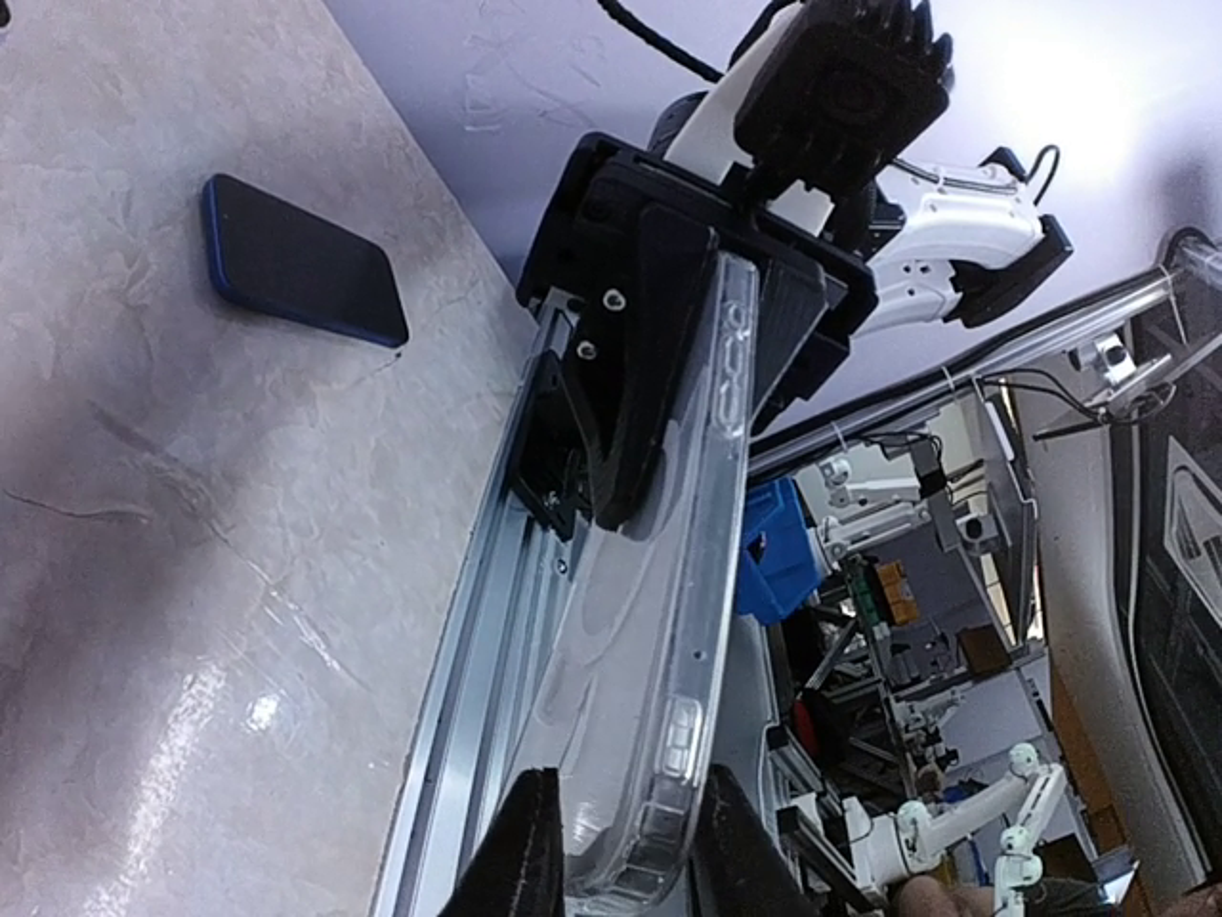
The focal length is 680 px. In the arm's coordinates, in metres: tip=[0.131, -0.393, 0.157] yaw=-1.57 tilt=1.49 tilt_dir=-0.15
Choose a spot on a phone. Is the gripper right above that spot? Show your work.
Phone: at (281, 262)
Going straight down, the gripper lands at: (156, 856)
Gap right in the picture ≈ -0.083 m (as if seen from straight overhead; perspective puts the point's pixel right of the landing spot)
Gap up in the picture ≈ 0.247 m
Picture right, in the arm's axes = (cos(yaw), sin(yaw)) = (cos(-1.57), sin(-1.57)) = (0.001, -1.000)
Picture up, in the arm's axes = (-sin(yaw), cos(yaw)) = (1.000, 0.001)
Move = gap right × picture right + gap up × picture up = -0.083 × (0.001, -1.000) + 0.247 × (1.000, 0.001) = (0.247, 0.083) m
New position = tip + move = (0.131, -0.393) + (0.247, 0.083) = (0.378, -0.310) m
Distance to move = √(0.247² + 0.083²) = 0.261 m
Lined up (within 0.02 m)? 0.261 ≥ 0.02, so no
